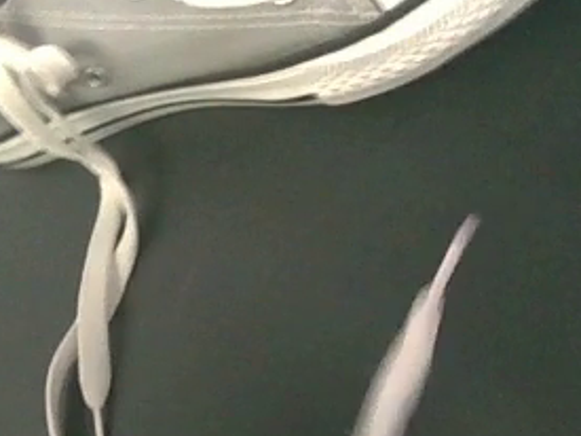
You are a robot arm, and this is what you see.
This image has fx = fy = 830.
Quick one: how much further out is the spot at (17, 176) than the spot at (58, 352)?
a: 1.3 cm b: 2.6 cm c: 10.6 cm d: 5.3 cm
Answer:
d
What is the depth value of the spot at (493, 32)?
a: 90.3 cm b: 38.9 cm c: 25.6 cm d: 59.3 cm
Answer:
c
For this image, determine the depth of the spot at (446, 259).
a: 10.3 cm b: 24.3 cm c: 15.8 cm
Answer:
b
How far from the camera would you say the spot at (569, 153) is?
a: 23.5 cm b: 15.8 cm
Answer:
a
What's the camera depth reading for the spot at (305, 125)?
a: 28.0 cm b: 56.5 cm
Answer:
a
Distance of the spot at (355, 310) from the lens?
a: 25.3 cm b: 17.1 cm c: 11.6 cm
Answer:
a
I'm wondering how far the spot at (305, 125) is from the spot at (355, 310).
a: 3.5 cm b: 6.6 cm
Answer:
b
